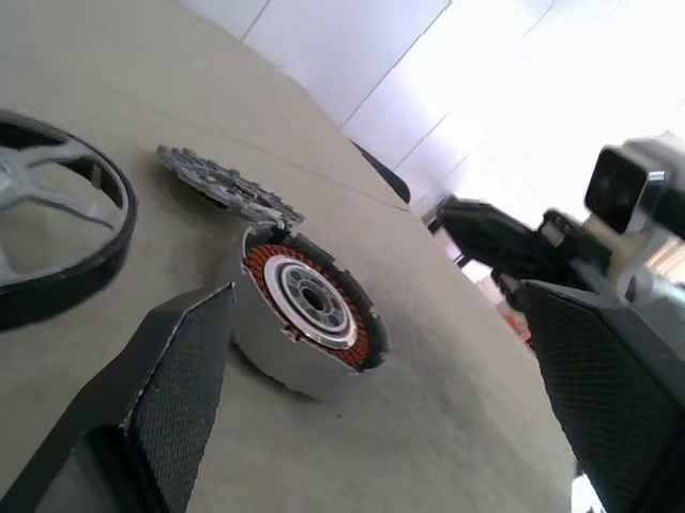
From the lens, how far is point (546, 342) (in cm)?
9.2

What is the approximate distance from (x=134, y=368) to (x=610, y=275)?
0.854 ft

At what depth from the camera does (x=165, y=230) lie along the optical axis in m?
0.198

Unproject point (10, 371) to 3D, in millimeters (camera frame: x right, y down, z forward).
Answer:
(-86, 29, 108)

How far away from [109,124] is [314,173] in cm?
24.2

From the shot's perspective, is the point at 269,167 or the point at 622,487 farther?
the point at 269,167

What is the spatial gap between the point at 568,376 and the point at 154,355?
77 mm

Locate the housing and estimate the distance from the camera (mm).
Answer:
(309, 311), 194 mm

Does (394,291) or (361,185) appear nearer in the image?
(394,291)

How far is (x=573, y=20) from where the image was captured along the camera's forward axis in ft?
3.315

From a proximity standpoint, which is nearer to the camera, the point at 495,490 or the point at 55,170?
the point at 55,170

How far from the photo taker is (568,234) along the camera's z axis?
23.7cm

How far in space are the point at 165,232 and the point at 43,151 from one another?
7.0cm

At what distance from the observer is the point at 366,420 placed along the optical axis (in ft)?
0.674

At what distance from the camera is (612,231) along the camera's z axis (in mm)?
218

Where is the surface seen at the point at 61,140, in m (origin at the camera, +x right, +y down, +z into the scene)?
(-0.096, -0.040, 0.141)

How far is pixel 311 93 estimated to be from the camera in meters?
0.880

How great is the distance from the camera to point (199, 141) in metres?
0.297
